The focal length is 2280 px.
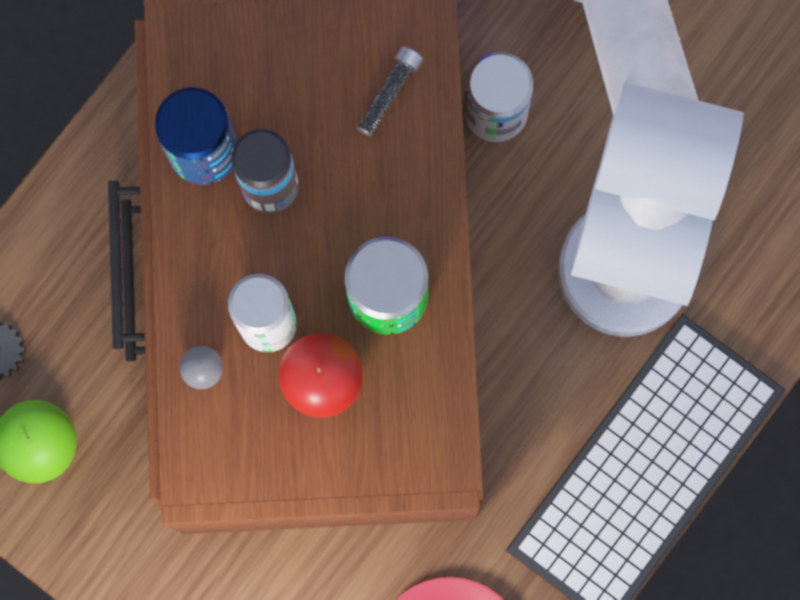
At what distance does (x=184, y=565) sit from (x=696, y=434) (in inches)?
21.01

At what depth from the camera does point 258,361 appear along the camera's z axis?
2129mm

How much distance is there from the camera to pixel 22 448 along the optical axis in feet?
7.380

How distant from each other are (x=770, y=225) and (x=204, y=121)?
0.644m

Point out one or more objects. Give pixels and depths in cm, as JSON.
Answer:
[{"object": "can", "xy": [498, 96], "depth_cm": 225.0}]

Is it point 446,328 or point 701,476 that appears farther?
point 701,476

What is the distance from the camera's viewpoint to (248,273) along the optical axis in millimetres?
2141

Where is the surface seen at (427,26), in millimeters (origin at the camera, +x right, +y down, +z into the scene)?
(26, -260, 2175)

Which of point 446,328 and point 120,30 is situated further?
point 120,30

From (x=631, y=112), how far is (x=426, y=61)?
223 mm

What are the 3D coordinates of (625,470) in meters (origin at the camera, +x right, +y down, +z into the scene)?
(0.227, 0.172, 2.299)

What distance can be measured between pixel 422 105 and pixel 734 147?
0.305 meters

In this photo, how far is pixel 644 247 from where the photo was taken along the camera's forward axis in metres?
2.101

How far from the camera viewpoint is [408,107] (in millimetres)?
2163

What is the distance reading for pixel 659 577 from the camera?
3103 mm

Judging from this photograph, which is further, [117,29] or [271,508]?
[117,29]

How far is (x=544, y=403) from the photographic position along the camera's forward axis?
91.61 inches

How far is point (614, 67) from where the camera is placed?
2.140 m
